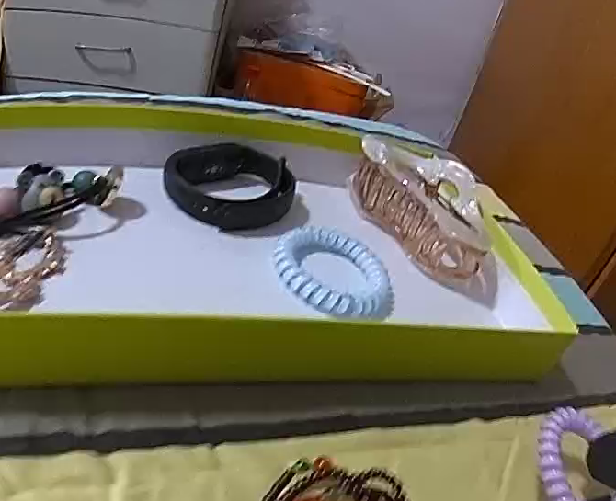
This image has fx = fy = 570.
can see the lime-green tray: Yes.
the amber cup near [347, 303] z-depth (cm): No amber cup in view.
